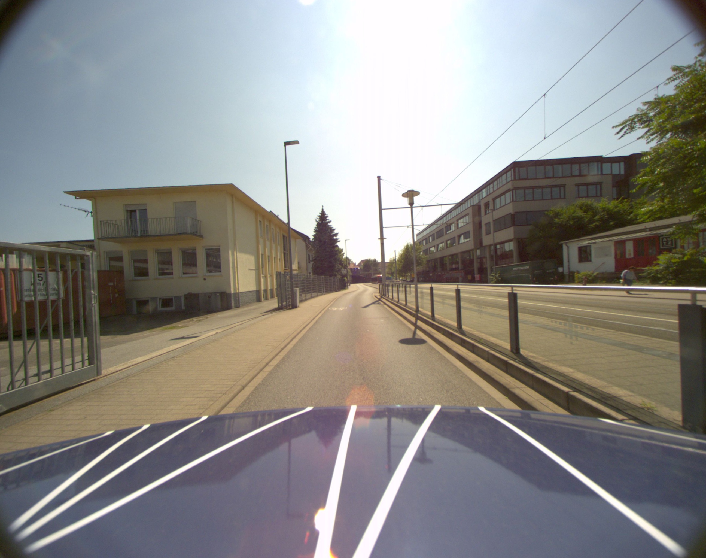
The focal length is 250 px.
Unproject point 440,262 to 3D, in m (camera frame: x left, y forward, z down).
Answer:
(-24.61, 70.86, -5.50)

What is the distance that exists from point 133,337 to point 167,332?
1.00 m

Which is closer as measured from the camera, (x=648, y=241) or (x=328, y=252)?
(x=648, y=241)

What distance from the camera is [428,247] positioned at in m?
78.6

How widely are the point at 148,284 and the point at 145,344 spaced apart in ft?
31.8

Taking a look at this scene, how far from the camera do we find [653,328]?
19.5 ft

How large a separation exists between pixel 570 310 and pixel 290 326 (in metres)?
10.2

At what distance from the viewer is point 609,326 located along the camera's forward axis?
638 cm

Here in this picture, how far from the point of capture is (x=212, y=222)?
1476 cm

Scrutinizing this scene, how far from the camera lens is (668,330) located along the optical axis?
5.73m

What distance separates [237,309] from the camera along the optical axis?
15631 mm

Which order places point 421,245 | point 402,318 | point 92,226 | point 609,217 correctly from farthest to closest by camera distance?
point 421,245 → point 609,217 → point 92,226 → point 402,318

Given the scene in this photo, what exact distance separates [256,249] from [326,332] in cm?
1362

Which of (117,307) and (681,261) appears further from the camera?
(681,261)

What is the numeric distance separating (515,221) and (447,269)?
93.9ft

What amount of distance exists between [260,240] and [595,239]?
98.8ft

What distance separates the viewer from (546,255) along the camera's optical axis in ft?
97.8

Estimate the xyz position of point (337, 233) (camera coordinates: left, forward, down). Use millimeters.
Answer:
(2530, 37507, -7359)

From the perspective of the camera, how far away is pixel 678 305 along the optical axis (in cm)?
991

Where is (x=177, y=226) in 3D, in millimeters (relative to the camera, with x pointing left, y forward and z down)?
(10597, 14824, -3297)

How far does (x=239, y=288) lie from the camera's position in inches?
620

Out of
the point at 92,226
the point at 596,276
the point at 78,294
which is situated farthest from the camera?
the point at 596,276

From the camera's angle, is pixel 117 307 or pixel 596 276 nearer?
pixel 117 307
